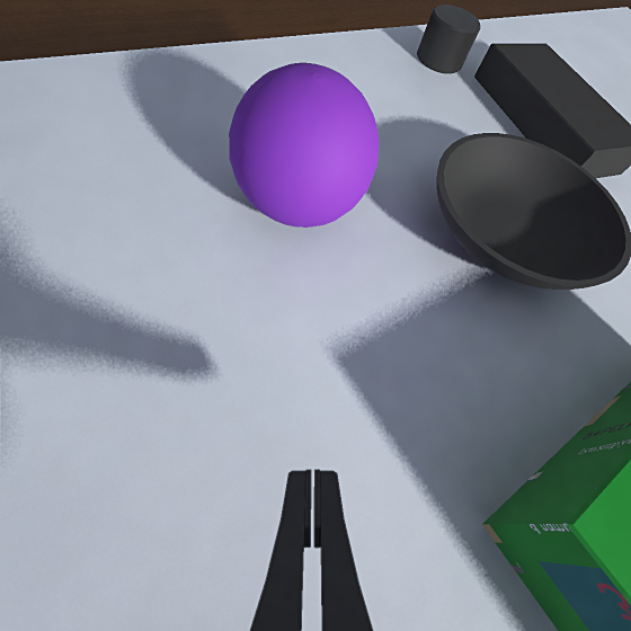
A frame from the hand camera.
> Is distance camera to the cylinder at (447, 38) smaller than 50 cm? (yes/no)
Yes.
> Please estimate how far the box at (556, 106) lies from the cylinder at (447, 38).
My estimate is 7.8 cm.
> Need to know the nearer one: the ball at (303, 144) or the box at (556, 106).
The ball, by the look of it.
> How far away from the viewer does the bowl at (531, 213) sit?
About 19.0 cm.
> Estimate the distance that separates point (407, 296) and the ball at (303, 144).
approx 7.2 cm
